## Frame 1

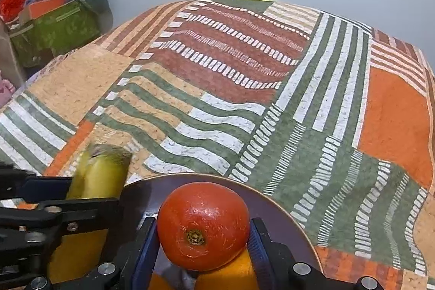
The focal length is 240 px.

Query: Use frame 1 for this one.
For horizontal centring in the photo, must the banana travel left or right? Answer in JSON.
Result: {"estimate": "right"}
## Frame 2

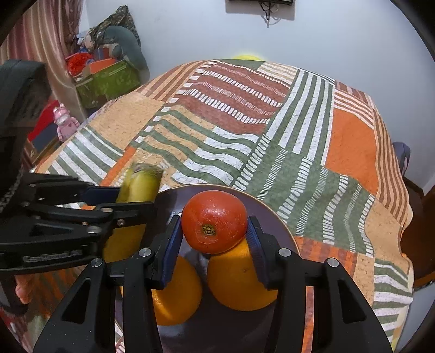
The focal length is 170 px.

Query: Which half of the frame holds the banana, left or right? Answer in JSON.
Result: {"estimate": "left"}
